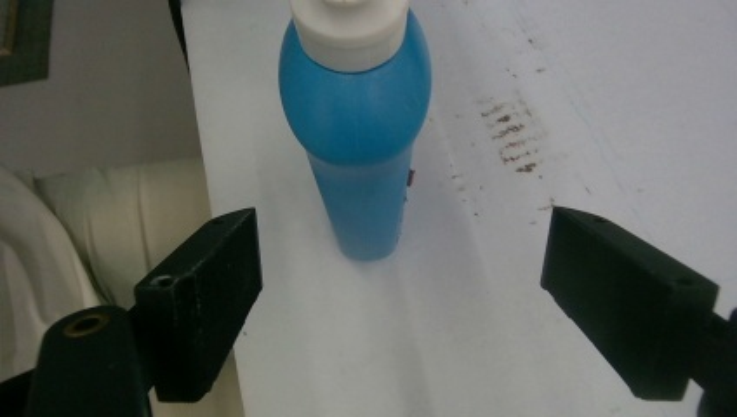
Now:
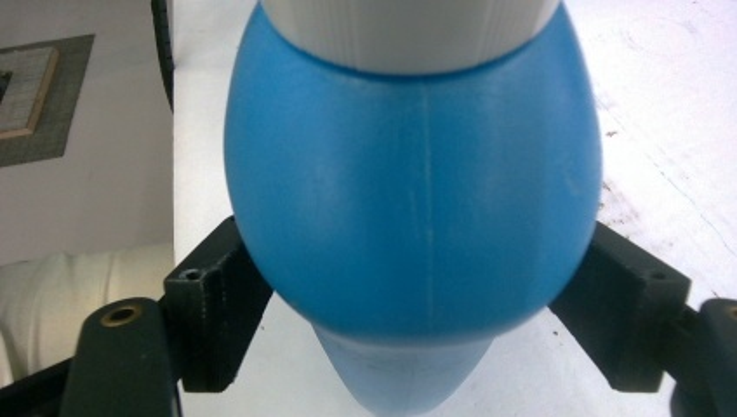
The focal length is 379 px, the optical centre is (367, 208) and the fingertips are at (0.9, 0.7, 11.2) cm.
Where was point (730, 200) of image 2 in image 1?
[614, 124]
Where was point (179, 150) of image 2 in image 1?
[196, 80]
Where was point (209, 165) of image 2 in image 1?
[225, 92]
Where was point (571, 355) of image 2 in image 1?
[485, 226]
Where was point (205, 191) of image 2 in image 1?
[222, 113]
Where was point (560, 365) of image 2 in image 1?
[477, 233]
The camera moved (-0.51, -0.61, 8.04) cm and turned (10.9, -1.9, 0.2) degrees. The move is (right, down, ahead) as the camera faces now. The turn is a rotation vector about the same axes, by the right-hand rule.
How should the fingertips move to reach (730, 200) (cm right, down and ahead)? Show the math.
In image 1: (614, 124)
Lens distortion: small
Without the rotation = (614, 124) rotated by (-10.9, 1.9, -0.2) degrees = (626, 196)
Disparity in x = 626 − 730 = -104 px
Pixels from centre = 626 − 367 = 259 px
Depth = (focal length × move right − pixels from centre × move ahead) / disparity = (379 × (-0.51) − 259 × 8.04) / (-104) = (-193.29 − 2082.36) / (-104) = -2275.65 / (-104) = 21.9 cm
Right of the camera ≈ 21.2 cm
Down from the camera ≈ -0.4 cm
Offset = (right, down, depth) − fingertips = (21.2, -0.4, 21.9) − (0.9, 0.7, 11.2) = (20.3, -1.1, 10.7) cm
Would the fingertips close on that exact spot? no
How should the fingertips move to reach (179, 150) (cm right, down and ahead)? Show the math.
In image 1: (196, 80)
Lens distortion: small
Without the rotation = (196, 80) rotated by (-10.9, 1.9, -0.2) degrees = (218, 158)
Disparity in x = 218 − 179 = 39 px
Pixels from centre = 218 − 367 = -149 px
Depth = (focal length × move right − pixels from centre × move ahead) / disparity = (379 × (-0.51) − (-149) × 8.04) / 39 = (-193.29 − (-1197.96)) / 39 = 1004.67 / 39 = 25.8 cm
Right of the camera = (x − centre x) × depth / focal length = (179 − 367) × 25.8 / 379 = -12.8 cm
Down from the camera = (y − centre y) × depth / focal length = (150 − 208) × 25.8 / 379 = -3.9 cm
Offset = (right, down, depth) − fingertips = (-12.8, -3.9, 25.8) − (0.9, 0.7, 11.2) = (-13.7, -4.6, 14.6) cm
Would the fingertips close on that exact spot? no
